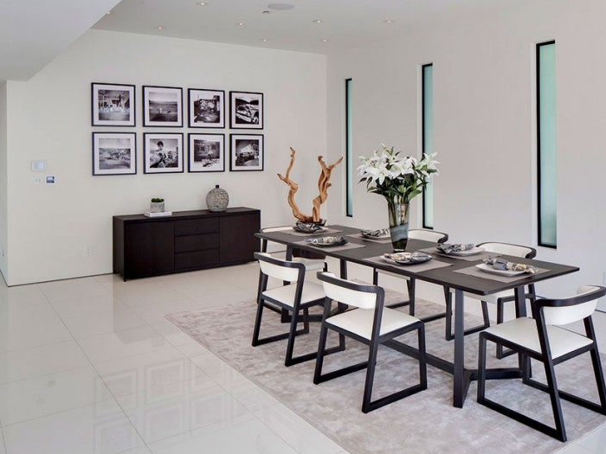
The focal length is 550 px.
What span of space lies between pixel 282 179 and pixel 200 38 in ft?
7.34

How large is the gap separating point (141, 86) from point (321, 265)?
3819mm

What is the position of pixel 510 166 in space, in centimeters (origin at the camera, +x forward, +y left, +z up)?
(613, -230, 67)

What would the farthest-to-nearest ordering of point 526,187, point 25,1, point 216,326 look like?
point 526,187 > point 216,326 > point 25,1

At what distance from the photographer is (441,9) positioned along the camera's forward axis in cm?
611

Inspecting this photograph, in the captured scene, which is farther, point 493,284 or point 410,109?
point 410,109

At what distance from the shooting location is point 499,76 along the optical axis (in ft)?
20.4

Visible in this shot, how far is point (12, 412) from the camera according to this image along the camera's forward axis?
3356 millimetres

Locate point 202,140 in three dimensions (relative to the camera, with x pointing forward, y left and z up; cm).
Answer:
(780, 142, 122)

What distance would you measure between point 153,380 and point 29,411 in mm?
779

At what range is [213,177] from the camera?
7997mm

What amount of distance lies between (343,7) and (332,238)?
2811 mm

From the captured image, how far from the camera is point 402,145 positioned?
7.52m

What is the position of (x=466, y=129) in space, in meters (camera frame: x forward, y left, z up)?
(6.62, -1.95, 1.17)

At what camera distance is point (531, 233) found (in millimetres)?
5946

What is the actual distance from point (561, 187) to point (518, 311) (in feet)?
7.93

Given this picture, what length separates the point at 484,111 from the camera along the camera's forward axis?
640 cm

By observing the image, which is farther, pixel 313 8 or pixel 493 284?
pixel 313 8

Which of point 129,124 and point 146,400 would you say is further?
point 129,124

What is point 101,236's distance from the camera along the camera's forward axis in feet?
23.6

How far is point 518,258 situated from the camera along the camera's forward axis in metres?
4.06

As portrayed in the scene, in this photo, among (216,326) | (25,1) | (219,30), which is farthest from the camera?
(219,30)

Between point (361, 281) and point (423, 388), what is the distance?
3.11 metres
